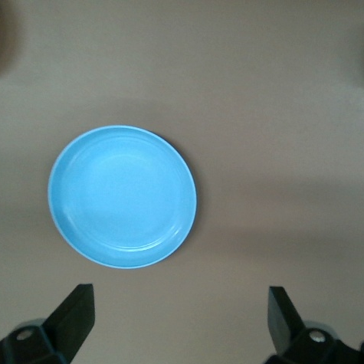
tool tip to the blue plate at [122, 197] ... 0.27 m
